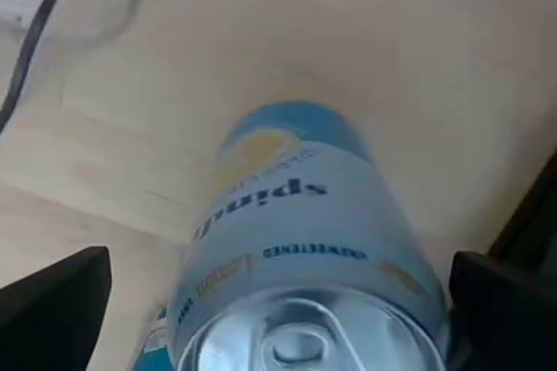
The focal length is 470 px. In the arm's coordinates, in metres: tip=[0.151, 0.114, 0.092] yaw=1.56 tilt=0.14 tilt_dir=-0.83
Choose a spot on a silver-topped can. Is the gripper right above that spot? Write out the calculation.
Silver-topped can: at (302, 303)
Going straight down, the gripper lands at: (285, 262)
Error right in the image: about 0.003 m
Error up in the image: about 0.002 m
Image right, in the arm's axes = (cos(yaw), sin(yaw)) = (cos(1.56), sin(1.56)) = (0.011, 1.000)
Image up, in the arm's axes = (-sin(yaw), cos(yaw)) = (-1.000, 0.011)
Move = error right * image right + error up * image up = 0.003 * (0.011, 1.000) + 0.002 * (-1.000, 0.011) = (-0.002, 0.003) m
Target = tip + move = (0.151, 0.114) + (-0.002, 0.003) = (0.149, 0.117) m
Length of the move = sqrt((-0.002)^2 + 0.003^2) = 0.004 m
Lined up (within 0.02 m)? 0.004 < 0.02, so yes
